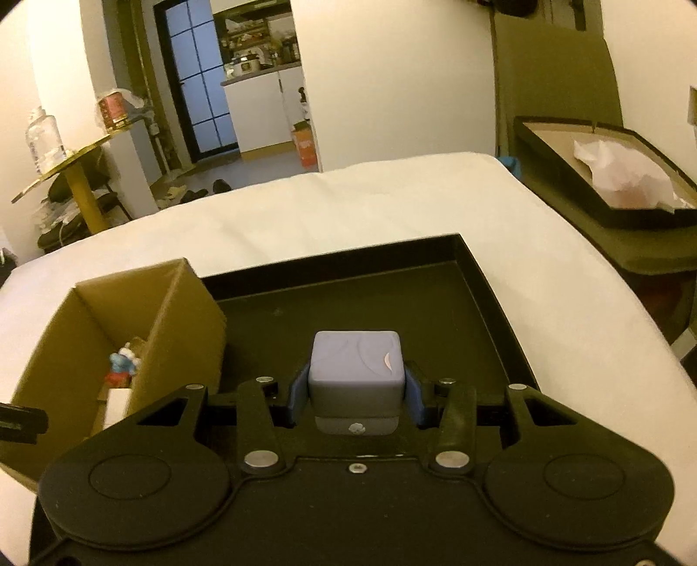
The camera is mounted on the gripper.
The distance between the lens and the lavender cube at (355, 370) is 4.4 inches.
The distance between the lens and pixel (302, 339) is 10.2 inches.
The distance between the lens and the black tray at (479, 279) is 9.8 inches.
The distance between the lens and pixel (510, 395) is 3.1 inches.
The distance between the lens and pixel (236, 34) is 79.0 inches.
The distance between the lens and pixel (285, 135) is 91.3 inches.
